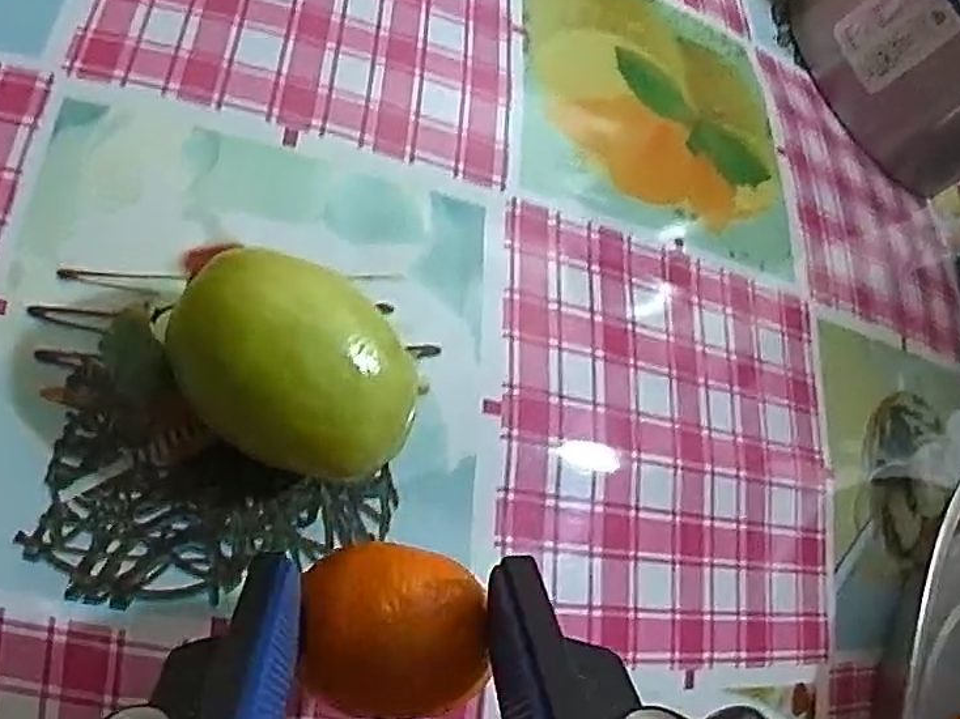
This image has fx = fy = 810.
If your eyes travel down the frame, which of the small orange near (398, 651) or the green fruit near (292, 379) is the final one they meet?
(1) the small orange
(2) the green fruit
(1)
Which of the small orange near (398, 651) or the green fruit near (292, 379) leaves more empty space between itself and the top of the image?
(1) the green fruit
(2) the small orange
(2)
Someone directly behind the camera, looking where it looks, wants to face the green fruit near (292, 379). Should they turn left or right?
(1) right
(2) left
(2)
